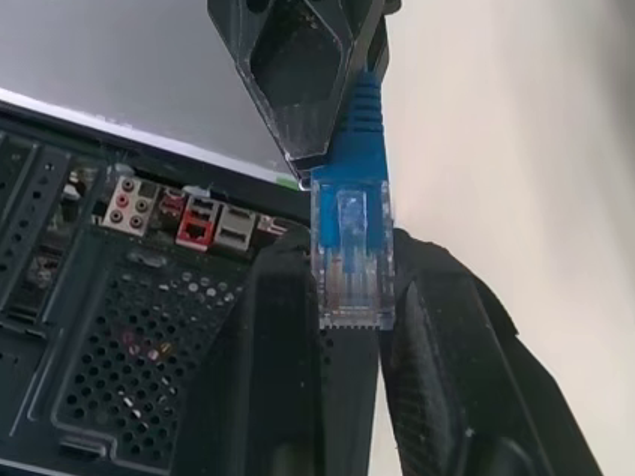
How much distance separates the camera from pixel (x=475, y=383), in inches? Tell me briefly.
From the lens, pixel (x=475, y=383) is about 2.6 inches away.

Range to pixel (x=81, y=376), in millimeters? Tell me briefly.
Along the camera's viewing axis, pixel (x=81, y=376) is 301 millimeters out.

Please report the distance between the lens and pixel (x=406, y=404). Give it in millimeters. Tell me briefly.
The estimated depth of pixel (x=406, y=404) from the camera is 77 millimeters.

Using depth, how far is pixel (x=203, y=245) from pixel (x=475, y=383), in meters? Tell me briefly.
The Euclidean distance from pixel (x=203, y=245) to pixel (x=475, y=383) measures 0.292 meters.

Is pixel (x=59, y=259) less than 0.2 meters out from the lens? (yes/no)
No

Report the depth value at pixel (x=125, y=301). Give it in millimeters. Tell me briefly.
In camera coordinates, pixel (x=125, y=301) has a depth of 320 millimeters.

